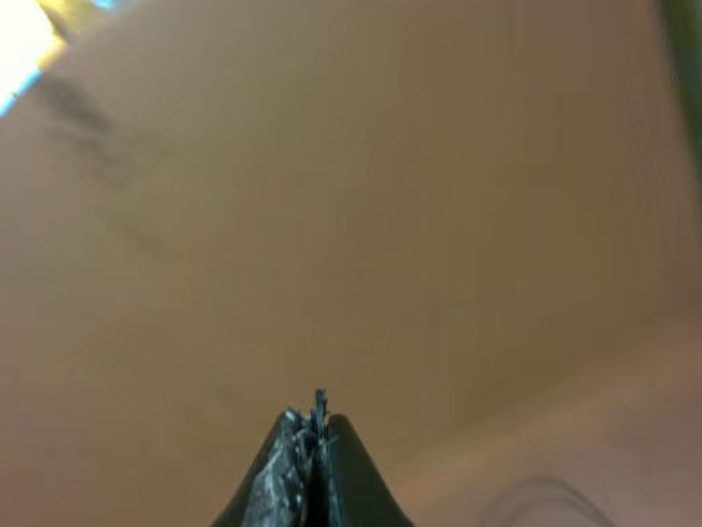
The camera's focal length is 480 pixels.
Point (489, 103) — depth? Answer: 22 inches
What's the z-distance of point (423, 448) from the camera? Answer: 30 inches
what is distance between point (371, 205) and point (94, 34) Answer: 14 inches
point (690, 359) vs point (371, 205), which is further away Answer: Point (690, 359)
